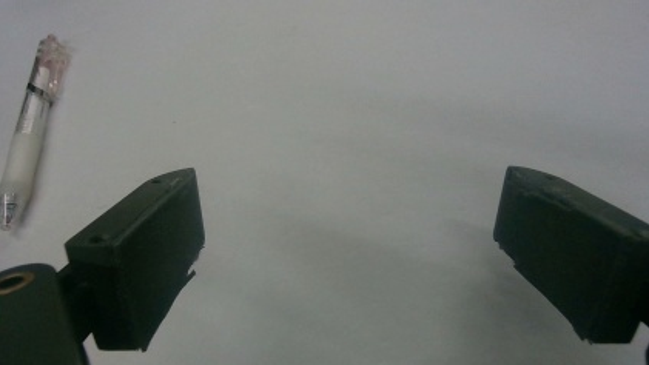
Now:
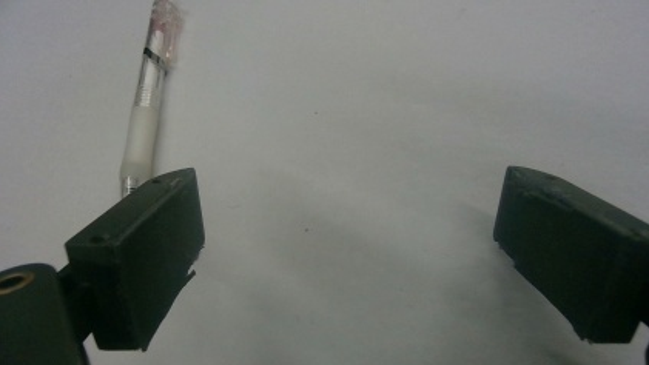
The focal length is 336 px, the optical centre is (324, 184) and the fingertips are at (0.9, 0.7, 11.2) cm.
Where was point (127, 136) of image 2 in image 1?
[8, 160]
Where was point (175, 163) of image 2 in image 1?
[57, 181]
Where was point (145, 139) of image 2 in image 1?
[26, 161]
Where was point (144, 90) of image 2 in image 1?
[26, 119]
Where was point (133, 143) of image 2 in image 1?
[13, 165]
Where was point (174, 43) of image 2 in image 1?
[60, 77]
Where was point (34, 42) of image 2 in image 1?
out of view
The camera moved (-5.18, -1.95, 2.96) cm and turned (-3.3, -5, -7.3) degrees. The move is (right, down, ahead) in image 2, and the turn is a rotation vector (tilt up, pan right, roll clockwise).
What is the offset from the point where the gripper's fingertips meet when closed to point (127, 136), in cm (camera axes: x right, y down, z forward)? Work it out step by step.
Same point in image 1: (8, 160)
Lens distortion: small
With the camera's turn undone = (8, 160) rotated by (3.3, 5, 7.3) degrees = (63, 107)
Parallax in x = 63 - 127 = -64 px
Pixels from centre = 63 - 324 = -261 px
Depth = (focal length × move right - pixels from centre × move ahead) / parallax = (336 × (-5.18) - (-261) × 2.96) / (-64) = (-1740.48 - (-772.56)) / (-64) = -967.92 / (-64) = 15.1 cm
Right of the camera = (x - centre x) × depth / focal length = (127 - 324) × 15.1 / 336 = -8.9 cm
Down from the camera = (y - centre y) × depth / focal length = (136 - 184) × 15.1 / 336 = -2.2 cm
From the fingertips = (right, down, depth) - fingertips = (-8.9, -2.2, 15.1) - (0.9, 0.7, 11.2) = (-9.8, -2.9, 3.9) cm
Would closing now pinch that exact spot? no
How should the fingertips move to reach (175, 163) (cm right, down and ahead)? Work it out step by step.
Same point in image 1: (57, 181)
Lens distortion: small
With the camera's turn undone = (57, 181) rotated by (3.3, 5, 7.3) degrees = (104, 132)
Parallax in x = 104 - 175 = -71 px
Pixels from centre = 104 - 324 = -220 px
Depth = (focal length × move right - pixels from centre × move ahead) / parallax = (336 × (-5.18) - (-220) × 2.96) / (-71) = (-1740.48 - (-651.2)) / (-71) = -1089.28 / (-71) = 15.3 cm
Right of the camera = (x - centre x) × depth / focal length = (175 - 324) × 15.3 / 336 = -6.8 cm
Down from the camera = (y - centre y) × depth / focal length = (163 - 184) × 15.3 / 336 = -1.0 cm
From the fingertips = (right, down, depth) - fingertips = (-6.8, -1.0, 15.3) - (0.9, 0.7, 11.2) = (-7.7, -1.7, 4.1) cm
Would closing now pinch that exact spot? no
